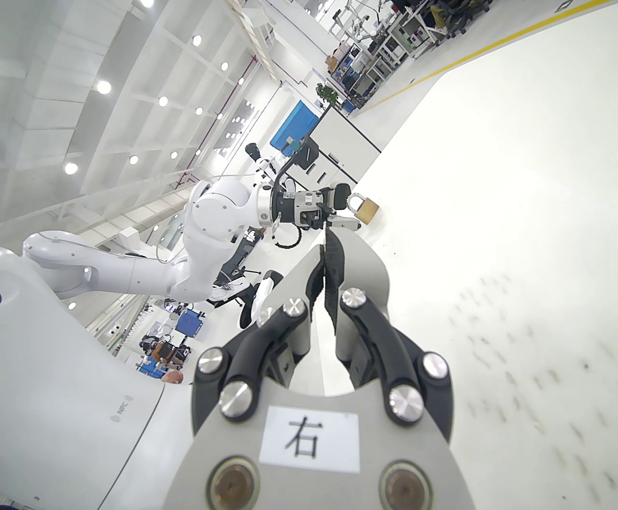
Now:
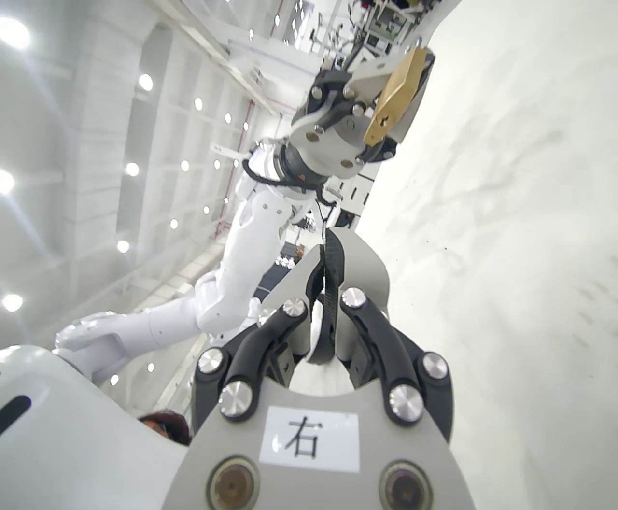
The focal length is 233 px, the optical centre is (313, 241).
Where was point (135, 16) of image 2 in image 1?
out of view
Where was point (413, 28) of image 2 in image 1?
[432, 48]
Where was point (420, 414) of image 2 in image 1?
on the gripper
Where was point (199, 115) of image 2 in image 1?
[194, 53]
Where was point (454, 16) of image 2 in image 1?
[459, 73]
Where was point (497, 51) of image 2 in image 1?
[473, 124]
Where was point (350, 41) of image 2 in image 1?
[371, 36]
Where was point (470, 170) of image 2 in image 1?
[425, 207]
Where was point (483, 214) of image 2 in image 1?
[422, 240]
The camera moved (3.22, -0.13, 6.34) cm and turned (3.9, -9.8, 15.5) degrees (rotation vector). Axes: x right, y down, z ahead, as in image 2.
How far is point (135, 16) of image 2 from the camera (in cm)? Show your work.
Same point in image 1: out of view, so can't triangulate
Depth by eye ≈ 257.8 cm
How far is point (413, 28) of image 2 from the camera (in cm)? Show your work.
Same point in image 1: (432, 48)
Lens distortion: too large to triangulate
Depth by eye ≈ 396.1 cm
